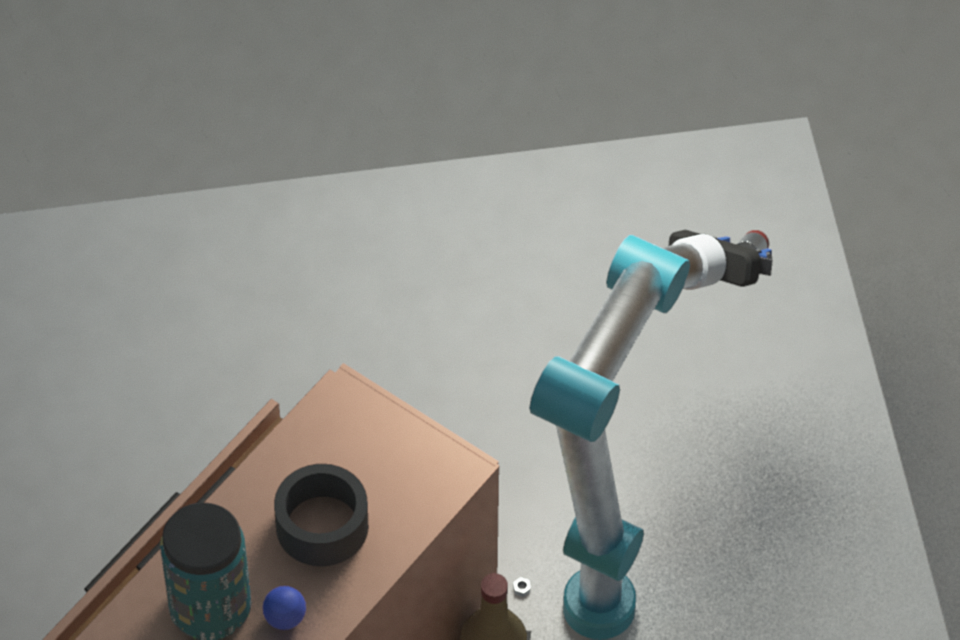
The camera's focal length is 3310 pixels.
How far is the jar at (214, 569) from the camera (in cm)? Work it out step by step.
True size ≈ 8.6 cm
Edge pixels: (164, 577), (247, 565)
Size in the image = √((247 - 164)² + (577 - 565)²) = 84 px
Distance from the camera = focal length · true size / size in the image = 3310 · 8.6 / 84 = 338.9 cm
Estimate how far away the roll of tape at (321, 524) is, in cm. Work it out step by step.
True size ≈ 11.0 cm
Edge pixels: (319, 464), (323, 565)
Size in the image = √((323 - 319)² + (565 - 464)²) = 101 px
Distance from the camera = focal length · true size / size in the image = 3310 · 11.0 / 101 = 360.5 cm
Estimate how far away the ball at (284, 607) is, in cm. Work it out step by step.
True size ≈ 4.5 cm
Edge pixels: (284, 586), (284, 629)
Size in the image = 629 - 586 = 43 px
Distance from the camera = focal length · true size / size in the image = 3310 · 4.5 / 43 = 346.4 cm
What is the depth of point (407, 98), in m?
5.612
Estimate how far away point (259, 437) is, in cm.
385.8
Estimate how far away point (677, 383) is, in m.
4.216
